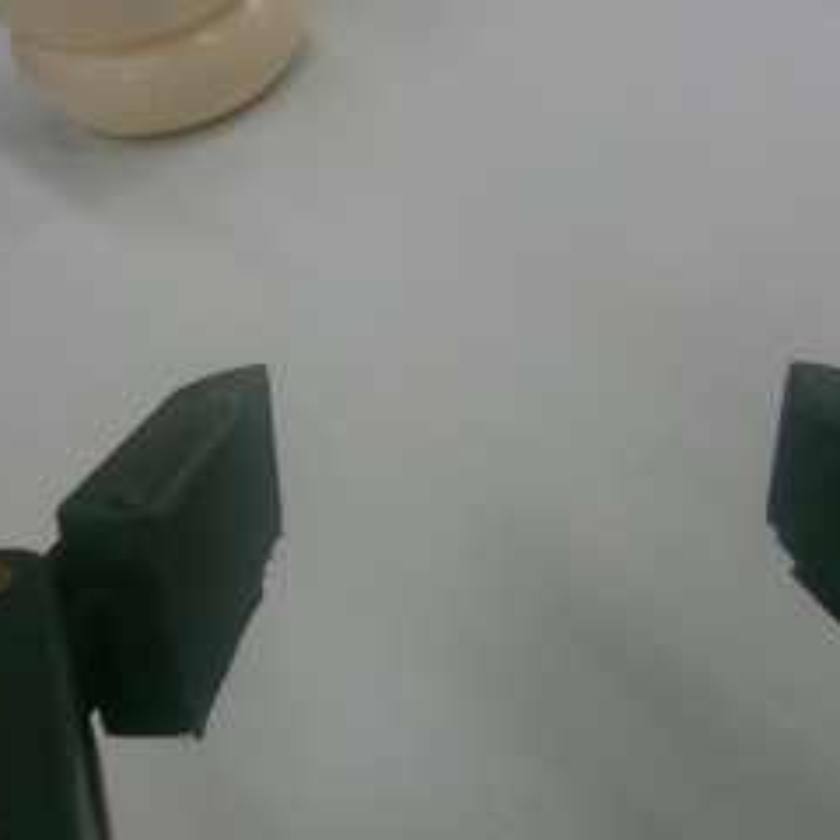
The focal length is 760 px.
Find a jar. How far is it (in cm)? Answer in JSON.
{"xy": [152, 54], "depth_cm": 24.0}
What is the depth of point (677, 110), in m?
0.244
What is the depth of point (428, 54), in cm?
27.9
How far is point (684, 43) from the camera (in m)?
0.265
